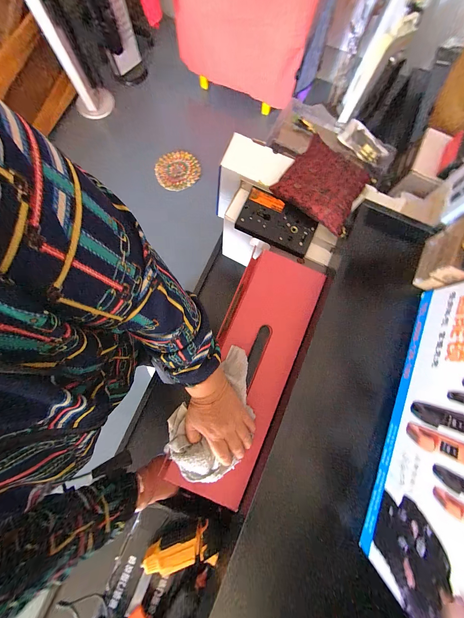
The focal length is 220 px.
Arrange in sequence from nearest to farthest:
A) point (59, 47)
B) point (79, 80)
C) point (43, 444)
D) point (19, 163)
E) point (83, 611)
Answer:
point (19, 163) < point (43, 444) < point (83, 611) < point (59, 47) < point (79, 80)

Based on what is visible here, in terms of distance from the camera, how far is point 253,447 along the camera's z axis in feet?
1.457

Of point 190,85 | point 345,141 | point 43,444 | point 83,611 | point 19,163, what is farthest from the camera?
point 190,85

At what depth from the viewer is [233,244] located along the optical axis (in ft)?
2.381

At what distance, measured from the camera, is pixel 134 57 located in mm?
1528

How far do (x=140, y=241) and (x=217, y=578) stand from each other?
606 millimetres

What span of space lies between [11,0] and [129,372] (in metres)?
1.988

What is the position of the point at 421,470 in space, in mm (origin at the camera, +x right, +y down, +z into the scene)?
(279, 238, 326)

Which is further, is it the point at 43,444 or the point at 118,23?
the point at 118,23

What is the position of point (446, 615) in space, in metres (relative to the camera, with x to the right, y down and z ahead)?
(0.235, 0.336, 0.243)

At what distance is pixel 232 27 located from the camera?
4.119ft

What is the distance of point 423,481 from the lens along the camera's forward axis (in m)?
0.319

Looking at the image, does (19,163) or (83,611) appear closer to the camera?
(19,163)

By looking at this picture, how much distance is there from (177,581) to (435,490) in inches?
19.99

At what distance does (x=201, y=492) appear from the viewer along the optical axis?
1.321 feet

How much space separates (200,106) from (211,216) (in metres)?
0.951

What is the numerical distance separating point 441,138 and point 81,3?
2.040 metres

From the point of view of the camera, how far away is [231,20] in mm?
1225

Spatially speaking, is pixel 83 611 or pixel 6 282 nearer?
pixel 6 282

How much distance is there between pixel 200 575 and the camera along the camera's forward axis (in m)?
0.434

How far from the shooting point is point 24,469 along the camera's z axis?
191mm

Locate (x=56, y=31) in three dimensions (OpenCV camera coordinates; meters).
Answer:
(-0.873, -1.380, 1.117)

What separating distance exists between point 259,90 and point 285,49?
0.260 meters
